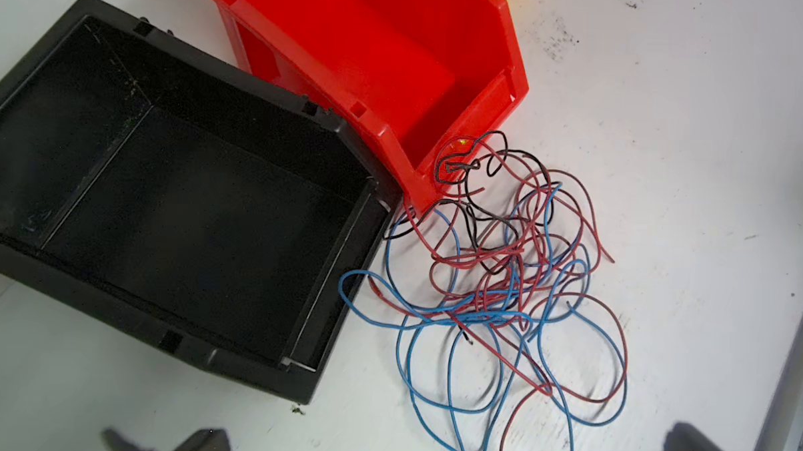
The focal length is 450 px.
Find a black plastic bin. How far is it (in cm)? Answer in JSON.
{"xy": [141, 180], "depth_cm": 26.7}
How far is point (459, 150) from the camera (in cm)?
27.8
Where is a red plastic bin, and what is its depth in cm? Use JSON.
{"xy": [363, 22], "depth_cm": 33.8}
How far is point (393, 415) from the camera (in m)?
0.253
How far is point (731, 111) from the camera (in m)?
0.387
